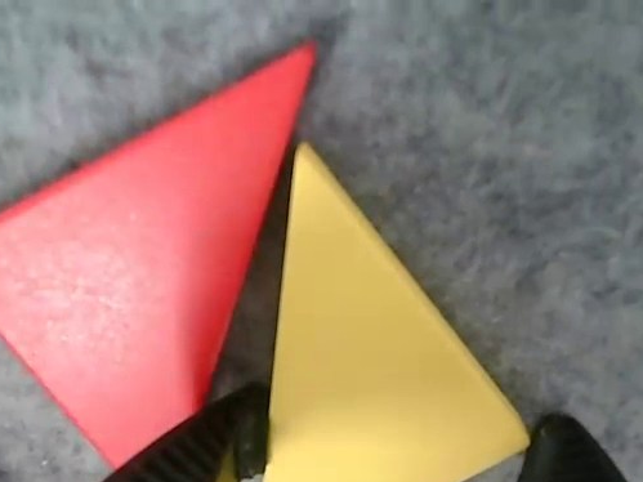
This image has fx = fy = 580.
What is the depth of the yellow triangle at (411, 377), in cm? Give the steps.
Real size ≈ 4.0 cm
Edges: (275, 364), (496, 386)
Apparent size = sqrt((496 - 275)^2 + (386 - 364)^2) = 222 px
Depth = focal length * real size / apparent size = 580 * 4.0 / 222 = 10.5 cm
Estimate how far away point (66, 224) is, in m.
0.10
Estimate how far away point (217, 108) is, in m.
0.09
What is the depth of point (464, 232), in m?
0.10
